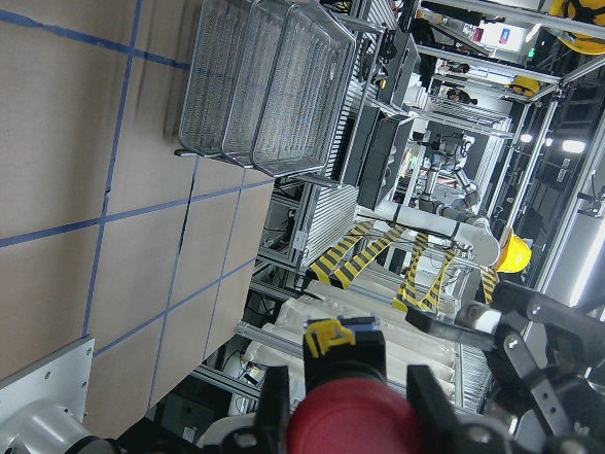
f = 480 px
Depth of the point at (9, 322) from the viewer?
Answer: 59.1 centimetres
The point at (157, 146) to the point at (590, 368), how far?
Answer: 67.0 centimetres
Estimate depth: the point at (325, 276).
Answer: 212.8 centimetres
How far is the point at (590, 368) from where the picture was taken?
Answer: 26.5 centimetres
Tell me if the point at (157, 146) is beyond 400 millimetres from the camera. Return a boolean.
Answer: true
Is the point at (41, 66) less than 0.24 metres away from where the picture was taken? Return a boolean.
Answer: false
